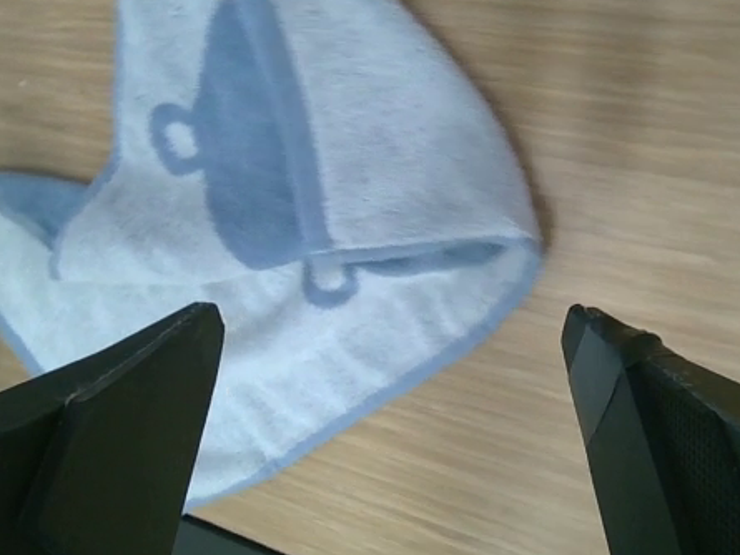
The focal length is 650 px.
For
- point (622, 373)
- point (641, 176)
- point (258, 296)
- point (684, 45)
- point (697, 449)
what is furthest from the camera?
point (258, 296)

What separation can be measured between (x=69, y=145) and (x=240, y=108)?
117mm

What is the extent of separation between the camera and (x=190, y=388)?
5.19 inches

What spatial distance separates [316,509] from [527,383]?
6.33 inches

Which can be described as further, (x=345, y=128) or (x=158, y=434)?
(x=345, y=128)

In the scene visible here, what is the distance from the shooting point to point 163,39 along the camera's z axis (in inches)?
11.90

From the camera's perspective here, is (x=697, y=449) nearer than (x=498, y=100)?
Yes

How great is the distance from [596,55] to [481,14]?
46mm

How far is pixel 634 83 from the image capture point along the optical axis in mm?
225

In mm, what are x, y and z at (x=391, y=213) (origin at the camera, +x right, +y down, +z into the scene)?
(10, -29, 287)

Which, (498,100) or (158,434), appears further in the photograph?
(498,100)

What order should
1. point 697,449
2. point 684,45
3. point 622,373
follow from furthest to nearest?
1. point 684,45
2. point 622,373
3. point 697,449

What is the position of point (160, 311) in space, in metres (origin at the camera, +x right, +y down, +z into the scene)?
(-0.118, 0.019, 0.374)

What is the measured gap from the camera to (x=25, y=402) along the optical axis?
88 millimetres

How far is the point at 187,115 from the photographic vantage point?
31.4cm

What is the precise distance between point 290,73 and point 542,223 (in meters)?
0.13

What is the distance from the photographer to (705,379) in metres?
0.10

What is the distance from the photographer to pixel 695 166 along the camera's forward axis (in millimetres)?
227

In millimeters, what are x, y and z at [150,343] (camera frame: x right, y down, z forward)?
(-38, 11, 114)

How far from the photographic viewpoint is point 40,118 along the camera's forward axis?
1.169 feet

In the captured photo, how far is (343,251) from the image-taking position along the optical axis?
1.002 ft

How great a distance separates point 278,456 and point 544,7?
0.899ft

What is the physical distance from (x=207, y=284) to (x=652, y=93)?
0.24m
